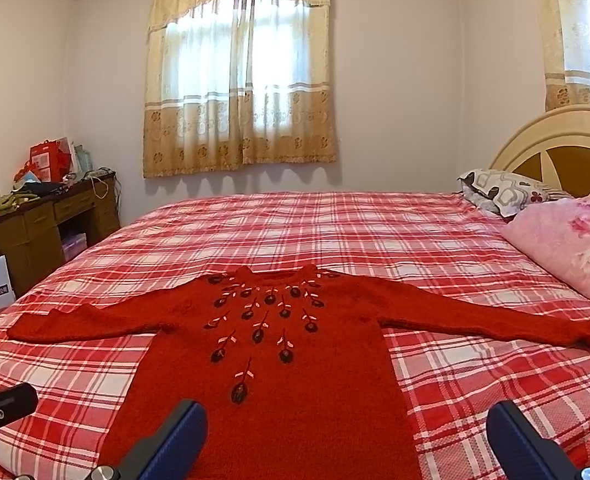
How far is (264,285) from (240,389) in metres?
0.316

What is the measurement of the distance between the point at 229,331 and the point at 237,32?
8.240ft

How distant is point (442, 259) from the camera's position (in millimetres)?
783

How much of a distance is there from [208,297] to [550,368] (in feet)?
1.954

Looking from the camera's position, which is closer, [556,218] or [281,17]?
[556,218]

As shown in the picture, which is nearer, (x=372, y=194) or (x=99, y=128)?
(x=372, y=194)

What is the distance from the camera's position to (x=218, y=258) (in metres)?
0.859

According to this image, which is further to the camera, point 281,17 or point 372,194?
point 281,17

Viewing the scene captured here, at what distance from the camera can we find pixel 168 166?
8.460ft

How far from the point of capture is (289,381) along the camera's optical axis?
39.6 centimetres

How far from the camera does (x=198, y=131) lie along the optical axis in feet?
8.188

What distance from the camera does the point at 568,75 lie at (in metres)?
1.029

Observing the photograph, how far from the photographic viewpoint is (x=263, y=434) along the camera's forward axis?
1.043 feet

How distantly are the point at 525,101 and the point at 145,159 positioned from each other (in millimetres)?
2718

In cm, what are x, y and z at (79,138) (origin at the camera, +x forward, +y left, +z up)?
(258.8, 202.2, 103.2)

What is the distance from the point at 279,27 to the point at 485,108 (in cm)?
162.2

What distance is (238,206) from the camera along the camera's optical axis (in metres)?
1.507

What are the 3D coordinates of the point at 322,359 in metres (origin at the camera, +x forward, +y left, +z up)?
(0.431, -0.036, -0.159)

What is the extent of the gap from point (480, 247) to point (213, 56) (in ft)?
7.864

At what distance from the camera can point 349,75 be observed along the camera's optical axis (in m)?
2.361

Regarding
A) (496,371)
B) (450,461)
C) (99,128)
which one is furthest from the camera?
(99,128)

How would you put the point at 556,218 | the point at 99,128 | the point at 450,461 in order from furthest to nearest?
the point at 99,128 > the point at 556,218 > the point at 450,461

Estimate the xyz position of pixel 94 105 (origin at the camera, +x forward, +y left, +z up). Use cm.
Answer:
(250.5, 183.6, 129.9)
